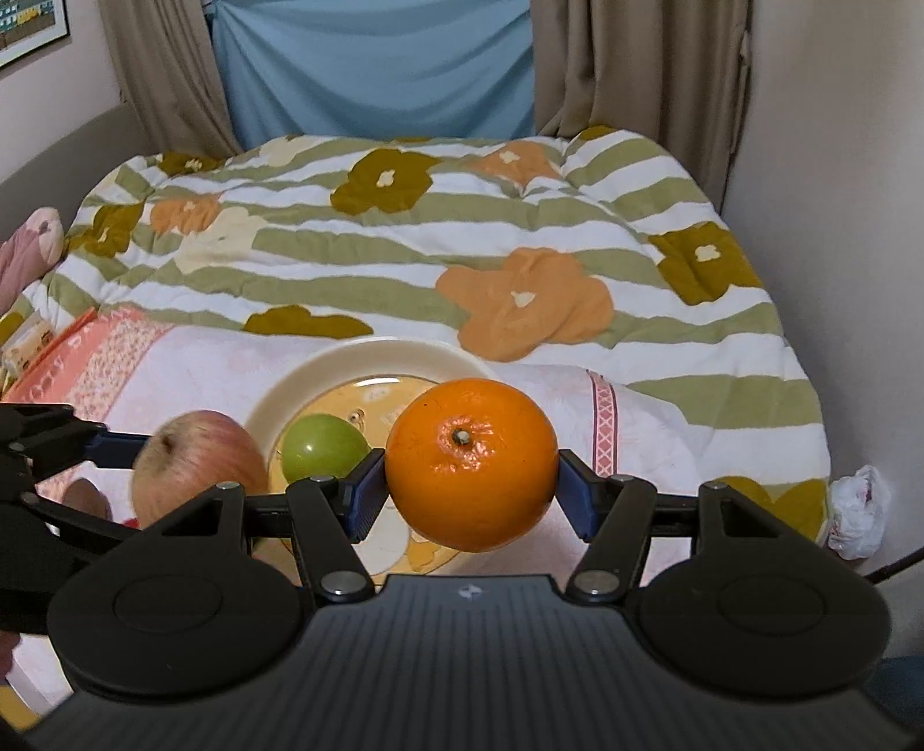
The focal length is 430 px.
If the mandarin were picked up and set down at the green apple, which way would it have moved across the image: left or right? Left
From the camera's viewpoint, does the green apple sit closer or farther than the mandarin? Farther
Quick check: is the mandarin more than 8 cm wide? No
